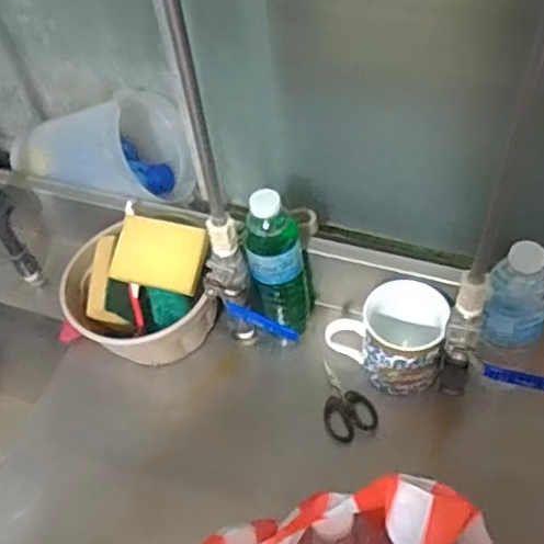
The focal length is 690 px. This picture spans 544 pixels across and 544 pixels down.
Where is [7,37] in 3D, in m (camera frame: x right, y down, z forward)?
(-0.334, -0.295, 0.867)

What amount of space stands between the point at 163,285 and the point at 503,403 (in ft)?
1.391

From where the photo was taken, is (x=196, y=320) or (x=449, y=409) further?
(x=449, y=409)

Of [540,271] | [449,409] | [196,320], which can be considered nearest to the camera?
[540,271]

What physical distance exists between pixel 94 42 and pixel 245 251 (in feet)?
1.094

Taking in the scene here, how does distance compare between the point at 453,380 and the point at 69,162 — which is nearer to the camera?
the point at 453,380

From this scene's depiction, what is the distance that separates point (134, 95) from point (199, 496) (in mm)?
498

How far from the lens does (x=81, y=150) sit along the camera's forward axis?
842 millimetres

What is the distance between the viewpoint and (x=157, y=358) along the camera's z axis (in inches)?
30.60

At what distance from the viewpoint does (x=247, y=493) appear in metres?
0.839

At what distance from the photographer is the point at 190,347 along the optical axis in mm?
792

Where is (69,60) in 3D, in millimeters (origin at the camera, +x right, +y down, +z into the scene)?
(-251, -262, 853)

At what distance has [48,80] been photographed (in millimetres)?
897

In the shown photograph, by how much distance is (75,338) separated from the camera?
83.4cm

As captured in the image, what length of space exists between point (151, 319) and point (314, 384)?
215 mm

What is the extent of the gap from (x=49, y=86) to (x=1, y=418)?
605 millimetres

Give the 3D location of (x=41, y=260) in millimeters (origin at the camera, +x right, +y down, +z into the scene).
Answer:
(-307, -15, 921)

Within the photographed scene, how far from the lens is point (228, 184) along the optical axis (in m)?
0.866

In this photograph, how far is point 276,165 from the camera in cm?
83.0

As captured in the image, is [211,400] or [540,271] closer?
[540,271]

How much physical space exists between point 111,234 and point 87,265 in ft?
0.149

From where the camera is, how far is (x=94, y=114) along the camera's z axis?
0.814 meters

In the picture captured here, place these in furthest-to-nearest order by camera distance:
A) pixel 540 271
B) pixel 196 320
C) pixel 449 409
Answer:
pixel 449 409
pixel 196 320
pixel 540 271
